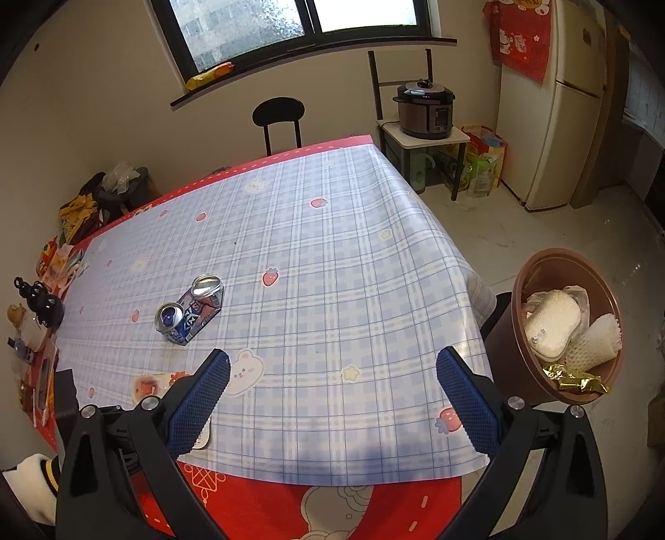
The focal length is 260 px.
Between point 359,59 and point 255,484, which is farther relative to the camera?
point 359,59

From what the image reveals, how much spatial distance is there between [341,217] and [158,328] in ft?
1.094

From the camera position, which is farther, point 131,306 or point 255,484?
point 131,306

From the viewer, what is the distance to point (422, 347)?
242 mm

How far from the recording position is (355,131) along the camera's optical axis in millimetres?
1312

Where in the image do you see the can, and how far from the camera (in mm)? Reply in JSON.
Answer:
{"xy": [189, 310], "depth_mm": 346}

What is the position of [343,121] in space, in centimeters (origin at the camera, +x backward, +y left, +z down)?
(-125.4, -7.0, -87.0)

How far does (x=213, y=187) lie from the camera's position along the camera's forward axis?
56.2 cm

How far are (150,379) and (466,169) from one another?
1.621 m

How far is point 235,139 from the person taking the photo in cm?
119.6

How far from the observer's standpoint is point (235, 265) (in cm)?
39.0

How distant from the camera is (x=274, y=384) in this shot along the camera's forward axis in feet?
0.888

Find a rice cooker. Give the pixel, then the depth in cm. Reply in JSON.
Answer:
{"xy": [424, 108], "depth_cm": 89.2}

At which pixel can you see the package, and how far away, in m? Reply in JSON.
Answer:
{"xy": [154, 382], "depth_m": 0.284}

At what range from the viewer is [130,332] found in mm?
360

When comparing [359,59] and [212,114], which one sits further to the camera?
[212,114]

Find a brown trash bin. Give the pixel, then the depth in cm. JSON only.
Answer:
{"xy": [505, 345], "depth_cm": 31.1}

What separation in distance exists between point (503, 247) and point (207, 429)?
1410 mm

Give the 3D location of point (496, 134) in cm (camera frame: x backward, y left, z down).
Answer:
(-122.0, -107.7, -92.3)

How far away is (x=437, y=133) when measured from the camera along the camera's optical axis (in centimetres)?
98.4

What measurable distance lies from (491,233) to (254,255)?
4.217 feet

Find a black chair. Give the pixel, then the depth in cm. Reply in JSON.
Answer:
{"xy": [278, 116], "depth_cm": 89.0}

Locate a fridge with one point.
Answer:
(557, 125)
